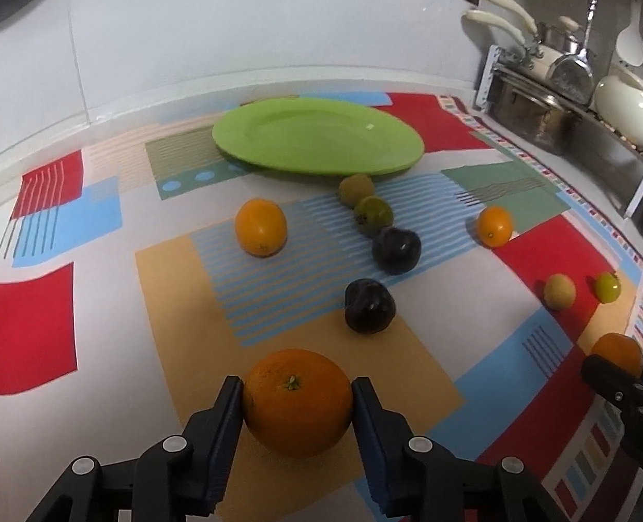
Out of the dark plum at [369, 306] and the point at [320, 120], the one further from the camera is the point at [320, 120].
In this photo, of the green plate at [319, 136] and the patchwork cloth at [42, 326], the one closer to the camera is the patchwork cloth.
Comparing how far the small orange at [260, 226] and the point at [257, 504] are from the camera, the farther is the small orange at [260, 226].
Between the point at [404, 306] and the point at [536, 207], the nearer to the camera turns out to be the point at [404, 306].
